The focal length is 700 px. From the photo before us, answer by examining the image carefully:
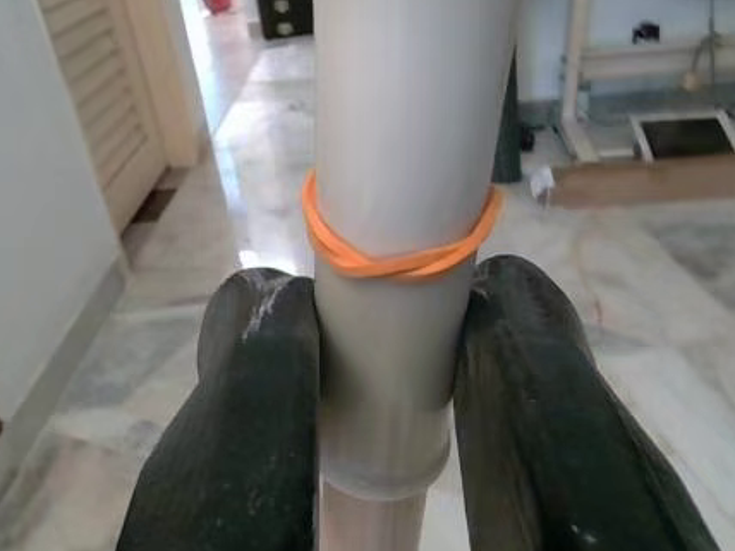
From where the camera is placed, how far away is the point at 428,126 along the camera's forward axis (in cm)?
7.0

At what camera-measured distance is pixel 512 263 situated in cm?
10.4

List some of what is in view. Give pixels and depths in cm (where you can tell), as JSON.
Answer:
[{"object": "orange rubber band", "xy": [395, 263]}, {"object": "pale broom handle", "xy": [402, 108], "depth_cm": 6.9}]

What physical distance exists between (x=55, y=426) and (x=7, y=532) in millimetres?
220

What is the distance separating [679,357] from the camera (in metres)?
1.188

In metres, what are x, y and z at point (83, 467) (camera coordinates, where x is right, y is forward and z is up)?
(-0.452, 1.096, -0.305)

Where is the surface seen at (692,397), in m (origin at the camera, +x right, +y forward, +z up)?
(0.501, 1.108, -0.188)

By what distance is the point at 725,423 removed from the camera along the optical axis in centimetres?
105.8

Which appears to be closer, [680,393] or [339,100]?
[339,100]

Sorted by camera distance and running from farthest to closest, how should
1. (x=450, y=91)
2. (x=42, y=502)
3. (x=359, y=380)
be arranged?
(x=42, y=502), (x=359, y=380), (x=450, y=91)

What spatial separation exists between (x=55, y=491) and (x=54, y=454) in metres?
0.088

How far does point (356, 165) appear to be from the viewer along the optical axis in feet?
0.239

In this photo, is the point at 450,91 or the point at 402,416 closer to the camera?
the point at 450,91

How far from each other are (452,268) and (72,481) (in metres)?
1.144

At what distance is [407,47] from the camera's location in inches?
2.60

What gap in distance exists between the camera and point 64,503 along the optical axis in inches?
40.65

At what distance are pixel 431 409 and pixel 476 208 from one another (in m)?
0.031

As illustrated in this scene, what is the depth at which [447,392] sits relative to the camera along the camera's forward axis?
97mm
